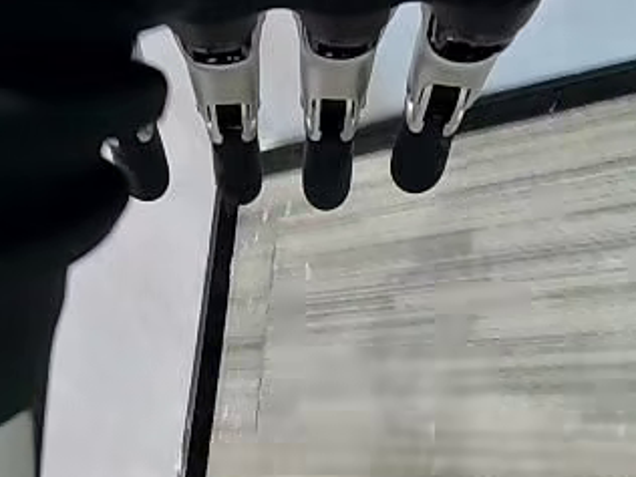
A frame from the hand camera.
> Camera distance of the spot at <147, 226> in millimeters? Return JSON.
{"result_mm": 696}
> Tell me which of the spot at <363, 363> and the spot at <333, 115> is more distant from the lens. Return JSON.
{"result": "spot at <363, 363>"}
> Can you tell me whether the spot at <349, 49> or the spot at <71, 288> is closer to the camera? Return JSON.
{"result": "spot at <349, 49>"}
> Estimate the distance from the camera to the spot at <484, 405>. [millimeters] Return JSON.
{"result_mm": 645}
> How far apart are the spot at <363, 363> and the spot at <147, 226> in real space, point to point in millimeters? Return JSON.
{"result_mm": 285}
